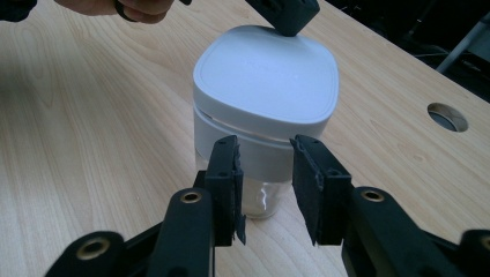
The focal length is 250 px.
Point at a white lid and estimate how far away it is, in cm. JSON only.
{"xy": [266, 73], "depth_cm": 14.1}
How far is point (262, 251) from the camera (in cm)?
19.2
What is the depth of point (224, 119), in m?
0.130
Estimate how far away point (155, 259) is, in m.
0.050
